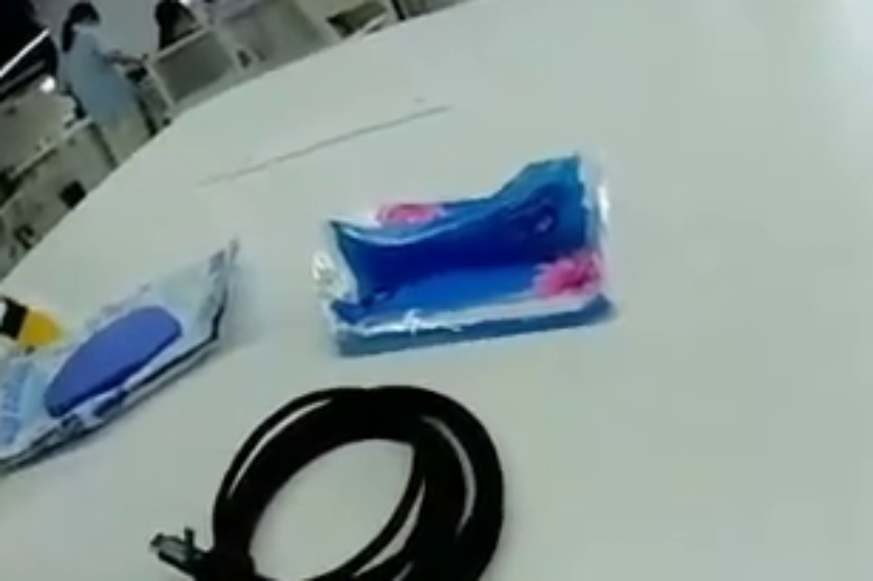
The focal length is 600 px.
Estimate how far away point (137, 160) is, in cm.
99.8
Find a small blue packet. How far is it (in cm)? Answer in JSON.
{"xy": [60, 392], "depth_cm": 35.3}
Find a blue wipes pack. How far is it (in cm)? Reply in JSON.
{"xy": [420, 273], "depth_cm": 28.2}
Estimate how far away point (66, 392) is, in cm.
35.0
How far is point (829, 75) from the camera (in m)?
0.301
